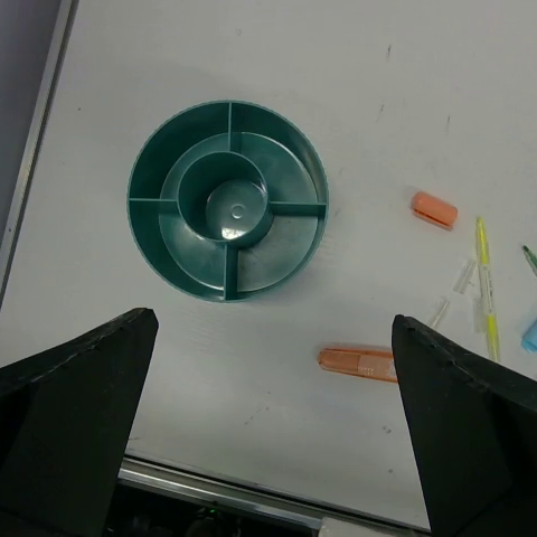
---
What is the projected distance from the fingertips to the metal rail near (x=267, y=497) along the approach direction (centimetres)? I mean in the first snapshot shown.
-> 1.8 cm
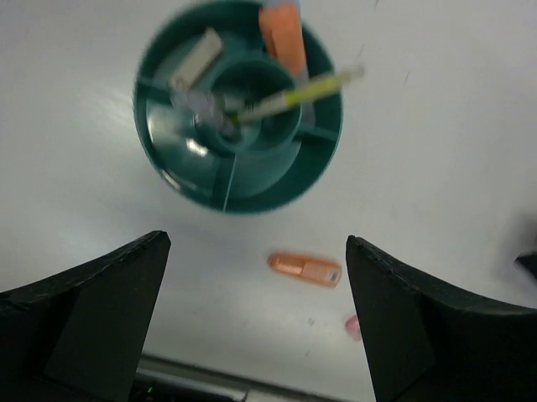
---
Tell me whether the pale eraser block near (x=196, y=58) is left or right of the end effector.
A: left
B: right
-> A: left
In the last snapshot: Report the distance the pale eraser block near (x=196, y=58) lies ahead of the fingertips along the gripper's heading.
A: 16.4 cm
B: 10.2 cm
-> A: 16.4 cm
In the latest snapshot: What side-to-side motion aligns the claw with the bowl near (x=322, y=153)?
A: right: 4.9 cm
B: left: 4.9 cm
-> A: right: 4.9 cm
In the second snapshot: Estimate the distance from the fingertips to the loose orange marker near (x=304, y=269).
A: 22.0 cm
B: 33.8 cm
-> A: 22.0 cm
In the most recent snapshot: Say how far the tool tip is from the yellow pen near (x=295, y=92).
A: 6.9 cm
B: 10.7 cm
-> B: 10.7 cm
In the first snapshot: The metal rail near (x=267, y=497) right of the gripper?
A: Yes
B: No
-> B: No
